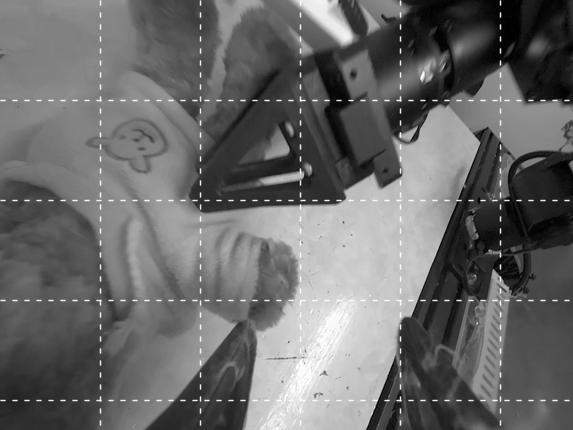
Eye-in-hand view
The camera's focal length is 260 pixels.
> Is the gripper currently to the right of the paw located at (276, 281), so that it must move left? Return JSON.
{"result": true}
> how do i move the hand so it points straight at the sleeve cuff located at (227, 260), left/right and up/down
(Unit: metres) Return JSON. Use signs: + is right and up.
{"right_m": -0.046, "up_m": 0.001}
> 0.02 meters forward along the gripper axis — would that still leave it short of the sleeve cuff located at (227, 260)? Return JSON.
{"result": true}
